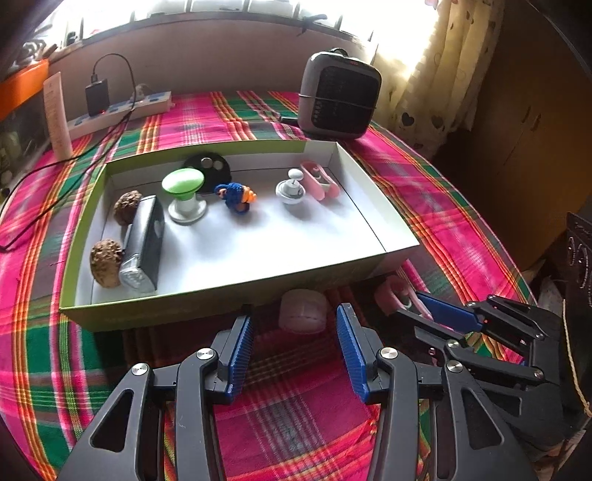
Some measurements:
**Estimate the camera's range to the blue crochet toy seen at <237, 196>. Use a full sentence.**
From the viewpoint of this photo, the blue crochet toy seen at <237, 196> is 0.173 m away.

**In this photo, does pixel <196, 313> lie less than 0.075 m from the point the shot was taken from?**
No.

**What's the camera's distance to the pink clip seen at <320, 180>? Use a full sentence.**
In camera coordinates, the pink clip seen at <320, 180> has a depth of 0.212 m.

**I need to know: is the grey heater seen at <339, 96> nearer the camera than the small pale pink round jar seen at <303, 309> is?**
No.

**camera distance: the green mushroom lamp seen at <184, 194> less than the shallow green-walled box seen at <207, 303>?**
No.

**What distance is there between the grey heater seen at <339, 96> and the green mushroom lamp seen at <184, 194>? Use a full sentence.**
In the real scene, the grey heater seen at <339, 96> and the green mushroom lamp seen at <184, 194> are separated by 0.250 m, point to point.

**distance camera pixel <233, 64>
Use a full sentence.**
Measured from the camera, pixel <233, 64> is 0.403 m away.

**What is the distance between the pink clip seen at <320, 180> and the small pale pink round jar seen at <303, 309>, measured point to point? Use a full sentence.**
The distance of the pink clip seen at <320, 180> from the small pale pink round jar seen at <303, 309> is about 0.138 m.

